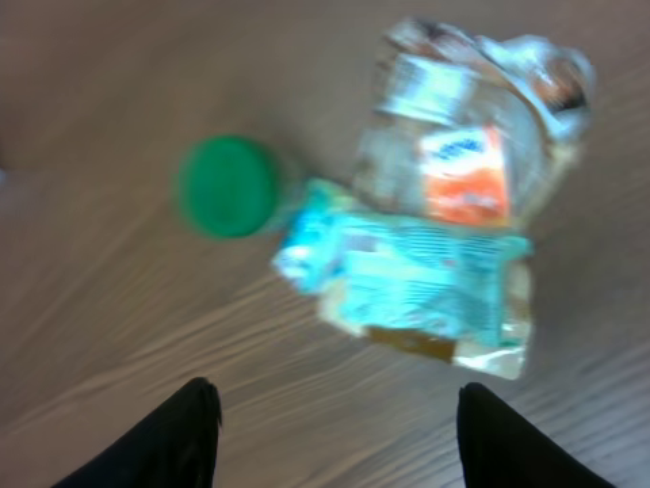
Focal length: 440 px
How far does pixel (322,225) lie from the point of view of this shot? 30.3 cm
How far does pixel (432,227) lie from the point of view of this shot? 25.9 cm
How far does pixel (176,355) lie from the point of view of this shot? 40.1 cm
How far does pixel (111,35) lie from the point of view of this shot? 38.7 cm
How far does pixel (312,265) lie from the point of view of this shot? 30.9 cm
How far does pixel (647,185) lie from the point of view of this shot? 26.8 cm
